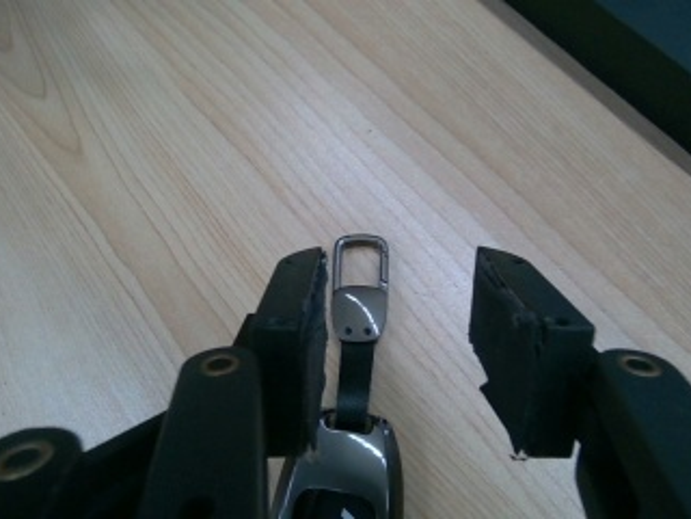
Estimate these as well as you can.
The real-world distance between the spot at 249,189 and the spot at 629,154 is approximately 0.16 m.
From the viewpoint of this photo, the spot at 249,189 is 0.20 m away.
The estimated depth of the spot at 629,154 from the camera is 0.19 m.
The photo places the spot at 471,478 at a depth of 0.16 m.
